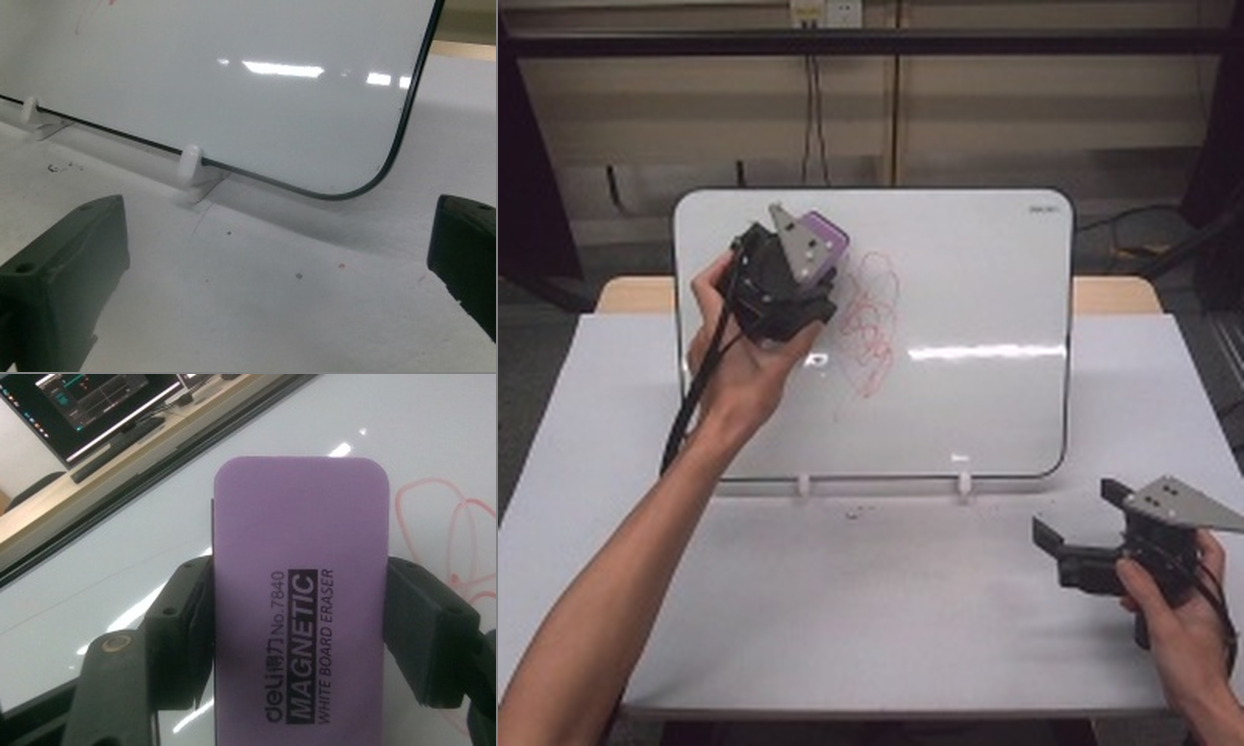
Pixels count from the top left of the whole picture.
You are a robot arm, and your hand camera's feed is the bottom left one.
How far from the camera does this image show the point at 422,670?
0.071 metres

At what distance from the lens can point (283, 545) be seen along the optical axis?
89 mm

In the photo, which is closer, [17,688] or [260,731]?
[260,731]

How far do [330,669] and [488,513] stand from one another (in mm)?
103

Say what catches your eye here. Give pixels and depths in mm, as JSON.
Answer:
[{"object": "looping red lines", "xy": [479, 560], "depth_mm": 133}, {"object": "eraser", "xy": [301, 606], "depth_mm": 90}]

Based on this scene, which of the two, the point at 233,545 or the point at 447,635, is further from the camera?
the point at 233,545

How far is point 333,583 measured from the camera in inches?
3.49

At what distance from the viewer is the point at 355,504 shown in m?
0.088

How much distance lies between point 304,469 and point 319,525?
0.015 m

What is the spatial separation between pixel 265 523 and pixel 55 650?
10.3 centimetres

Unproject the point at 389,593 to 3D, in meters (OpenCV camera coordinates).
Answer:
(0.037, 0.009, 0.087)

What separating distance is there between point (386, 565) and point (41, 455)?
13.971 feet

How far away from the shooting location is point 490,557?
0.133 meters

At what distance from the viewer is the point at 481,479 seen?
0.138 metres

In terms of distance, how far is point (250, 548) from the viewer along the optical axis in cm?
9.0

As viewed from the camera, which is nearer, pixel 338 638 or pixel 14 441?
pixel 338 638

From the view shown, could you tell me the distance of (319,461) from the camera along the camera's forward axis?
88 mm

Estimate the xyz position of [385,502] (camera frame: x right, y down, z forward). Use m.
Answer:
(0.036, -0.015, 0.087)
